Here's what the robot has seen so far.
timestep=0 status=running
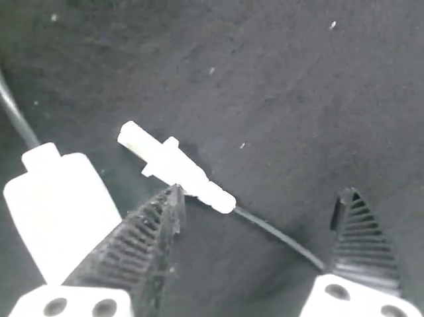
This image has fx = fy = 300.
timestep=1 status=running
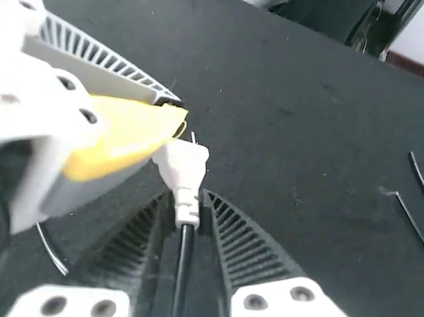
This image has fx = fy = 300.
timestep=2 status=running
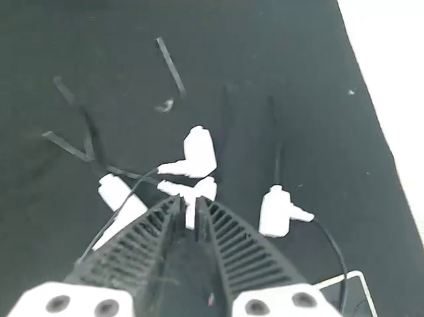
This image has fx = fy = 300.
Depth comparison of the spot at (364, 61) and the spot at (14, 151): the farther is the spot at (364, 61).
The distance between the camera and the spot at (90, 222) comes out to 31 cm.
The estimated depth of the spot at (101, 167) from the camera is 32 cm.
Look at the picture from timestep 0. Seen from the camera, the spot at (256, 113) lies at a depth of 13 cm.
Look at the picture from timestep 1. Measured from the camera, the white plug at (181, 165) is 13 cm away.
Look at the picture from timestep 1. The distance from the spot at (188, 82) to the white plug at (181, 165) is 20 cm.
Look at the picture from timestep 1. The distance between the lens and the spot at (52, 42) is 9 cm.
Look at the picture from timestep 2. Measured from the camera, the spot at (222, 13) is 39 cm away.
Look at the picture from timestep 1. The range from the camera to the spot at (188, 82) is 31 cm.
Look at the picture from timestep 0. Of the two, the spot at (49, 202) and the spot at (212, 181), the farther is the spot at (212, 181).
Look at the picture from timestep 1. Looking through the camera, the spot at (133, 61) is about 32 cm away.
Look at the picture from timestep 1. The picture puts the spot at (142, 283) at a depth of 8 cm.
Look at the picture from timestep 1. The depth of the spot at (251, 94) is 31 cm.
